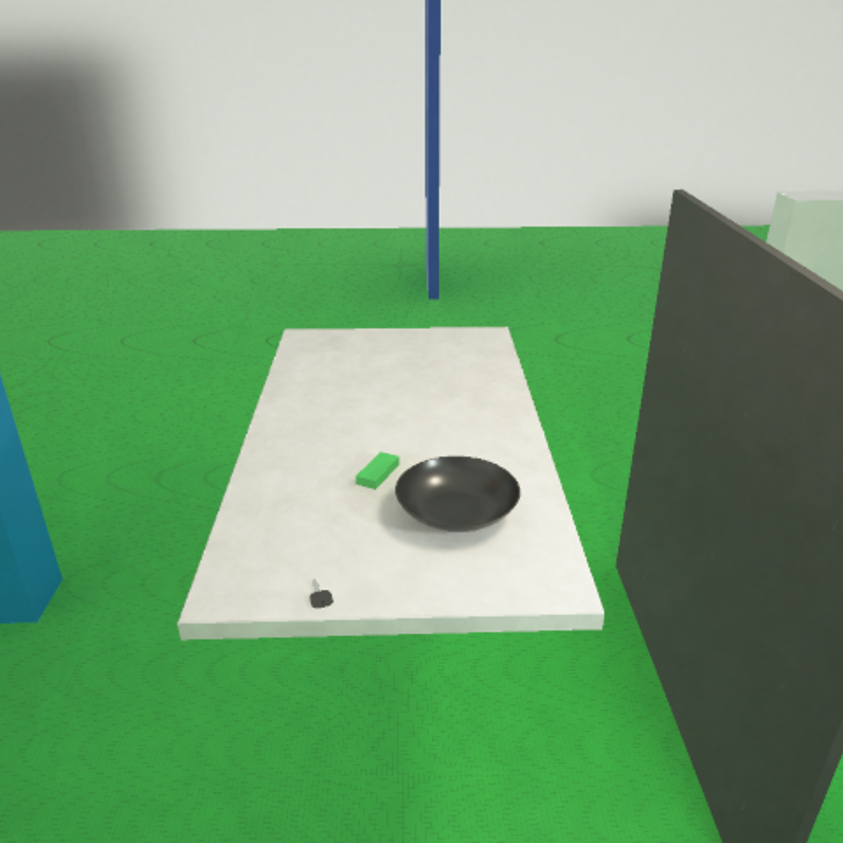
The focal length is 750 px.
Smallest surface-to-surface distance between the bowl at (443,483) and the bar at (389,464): 0.05 m
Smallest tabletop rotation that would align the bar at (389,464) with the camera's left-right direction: 64 degrees
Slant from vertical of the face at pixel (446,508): 90 degrees
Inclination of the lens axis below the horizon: 29 degrees
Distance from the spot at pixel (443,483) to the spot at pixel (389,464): 0.10 m
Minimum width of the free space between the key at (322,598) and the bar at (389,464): 0.22 m
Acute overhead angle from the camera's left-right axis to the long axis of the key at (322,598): 71 degrees
